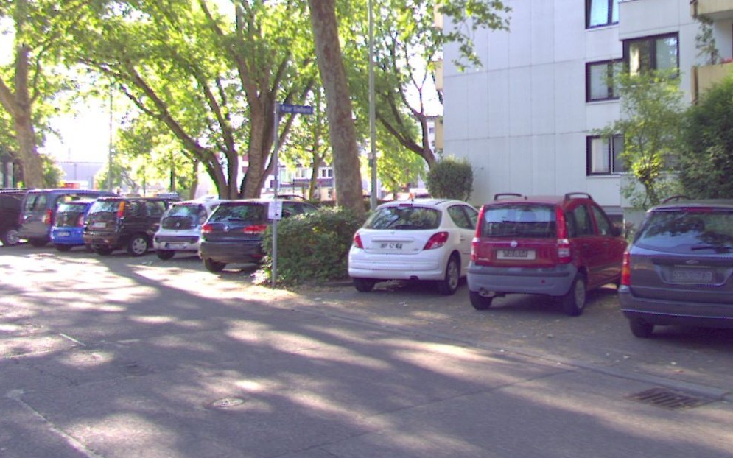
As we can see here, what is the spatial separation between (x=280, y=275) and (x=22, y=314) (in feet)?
12.4

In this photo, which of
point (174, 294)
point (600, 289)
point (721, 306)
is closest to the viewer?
point (721, 306)

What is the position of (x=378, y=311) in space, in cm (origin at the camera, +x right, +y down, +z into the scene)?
(22, 122, 1136)

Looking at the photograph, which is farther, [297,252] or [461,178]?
[461,178]

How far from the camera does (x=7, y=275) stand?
62.3 ft

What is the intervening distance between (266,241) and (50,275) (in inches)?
313

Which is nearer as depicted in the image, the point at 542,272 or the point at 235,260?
the point at 542,272

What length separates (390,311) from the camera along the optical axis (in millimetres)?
11262

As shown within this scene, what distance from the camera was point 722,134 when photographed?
41.8 ft

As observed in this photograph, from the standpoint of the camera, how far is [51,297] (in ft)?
46.4

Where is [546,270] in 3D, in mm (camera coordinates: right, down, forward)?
(2276, 512, 9067)

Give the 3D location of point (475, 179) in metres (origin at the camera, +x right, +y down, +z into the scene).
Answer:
(4.64, -2.05, 30.66)

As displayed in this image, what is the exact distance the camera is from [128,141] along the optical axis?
6106cm

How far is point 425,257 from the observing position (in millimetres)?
11200

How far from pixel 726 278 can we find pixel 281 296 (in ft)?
25.7

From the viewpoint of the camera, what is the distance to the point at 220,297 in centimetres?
1383

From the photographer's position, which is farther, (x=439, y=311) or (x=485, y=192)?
(x=485, y=192)

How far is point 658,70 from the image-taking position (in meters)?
21.9

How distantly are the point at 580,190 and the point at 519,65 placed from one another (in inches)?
224

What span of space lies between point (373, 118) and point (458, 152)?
10.5 metres

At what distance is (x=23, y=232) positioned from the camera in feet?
81.0

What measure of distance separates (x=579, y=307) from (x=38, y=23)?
79.1 ft

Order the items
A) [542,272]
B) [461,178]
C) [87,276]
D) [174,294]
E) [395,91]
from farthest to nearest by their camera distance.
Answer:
[395,91] → [461,178] → [87,276] → [174,294] → [542,272]
